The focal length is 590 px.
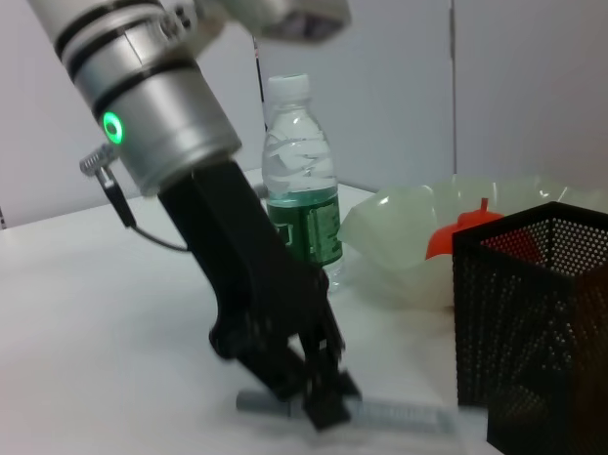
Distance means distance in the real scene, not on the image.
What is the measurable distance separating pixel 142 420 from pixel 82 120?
563 millimetres

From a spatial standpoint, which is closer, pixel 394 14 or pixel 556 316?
pixel 556 316

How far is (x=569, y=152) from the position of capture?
516 millimetres

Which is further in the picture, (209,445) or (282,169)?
(282,169)

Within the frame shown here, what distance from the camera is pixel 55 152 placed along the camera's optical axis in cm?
80.5

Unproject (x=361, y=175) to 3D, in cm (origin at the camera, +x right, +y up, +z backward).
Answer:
(7.5, 6.9, -77.9)

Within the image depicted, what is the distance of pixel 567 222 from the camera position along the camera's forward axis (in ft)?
1.034

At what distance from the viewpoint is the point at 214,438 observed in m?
0.333

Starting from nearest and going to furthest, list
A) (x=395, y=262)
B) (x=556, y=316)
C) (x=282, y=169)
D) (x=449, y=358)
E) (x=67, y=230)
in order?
(x=556, y=316) < (x=449, y=358) < (x=282, y=169) < (x=395, y=262) < (x=67, y=230)

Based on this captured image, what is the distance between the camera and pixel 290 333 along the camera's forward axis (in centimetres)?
26.9

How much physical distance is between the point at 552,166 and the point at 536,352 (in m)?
0.318

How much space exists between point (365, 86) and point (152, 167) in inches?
19.89

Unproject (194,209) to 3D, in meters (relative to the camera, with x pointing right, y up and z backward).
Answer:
(-0.049, 0.008, -0.263)

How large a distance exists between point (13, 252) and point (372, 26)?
486mm

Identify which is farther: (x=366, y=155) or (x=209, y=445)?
(x=366, y=155)

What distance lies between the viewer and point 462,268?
0.288m

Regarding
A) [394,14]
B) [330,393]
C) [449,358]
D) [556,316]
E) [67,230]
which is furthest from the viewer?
[67,230]

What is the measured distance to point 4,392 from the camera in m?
0.404

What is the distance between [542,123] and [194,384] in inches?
14.70

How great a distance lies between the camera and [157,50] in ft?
0.863

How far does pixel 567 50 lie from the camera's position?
1.617 feet

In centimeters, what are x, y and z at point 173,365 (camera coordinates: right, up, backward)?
(-9.0, -9.6, -41.2)

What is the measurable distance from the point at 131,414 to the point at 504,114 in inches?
16.47
